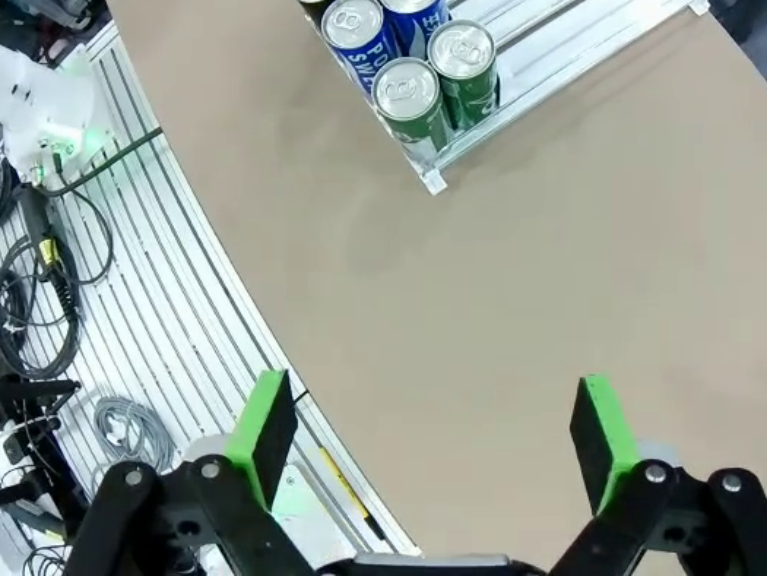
The green can at <462, 50> has a width of 0.047 m.
